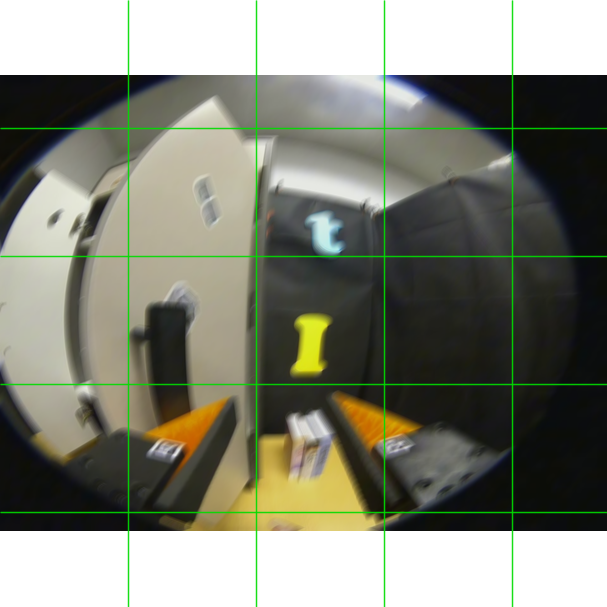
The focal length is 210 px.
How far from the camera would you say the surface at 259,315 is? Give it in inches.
Roughly 12.4 in.

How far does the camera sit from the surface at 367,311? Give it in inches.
The camera is 43.2 in from the surface at 367,311.

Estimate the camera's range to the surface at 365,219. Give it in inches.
Approximately 45.7 in.

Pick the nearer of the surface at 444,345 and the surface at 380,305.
The surface at 444,345 is in front.

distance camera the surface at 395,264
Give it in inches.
Estimated at 39.2 in.

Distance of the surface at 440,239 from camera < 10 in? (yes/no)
No.

